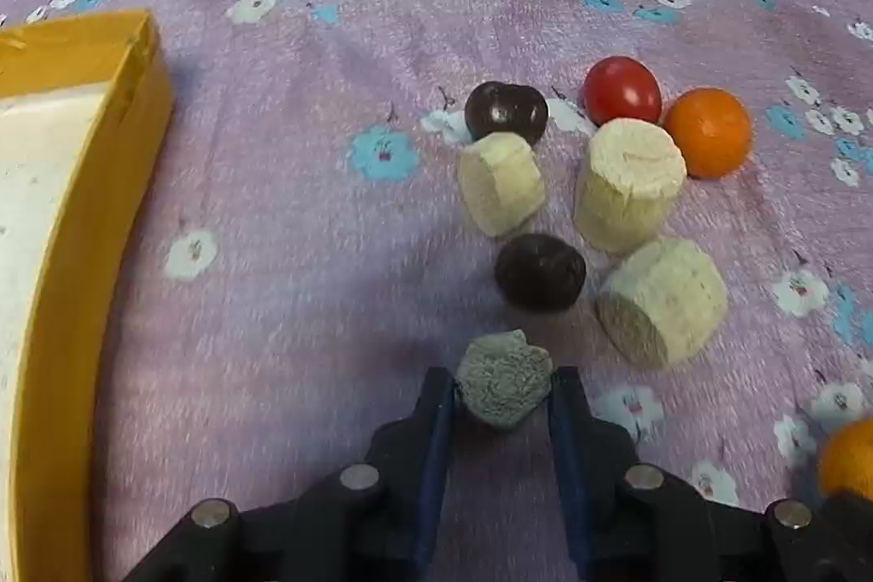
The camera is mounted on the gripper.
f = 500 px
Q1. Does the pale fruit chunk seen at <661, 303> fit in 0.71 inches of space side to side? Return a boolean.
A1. false

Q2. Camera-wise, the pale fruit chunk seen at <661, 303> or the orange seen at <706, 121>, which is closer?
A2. the pale fruit chunk

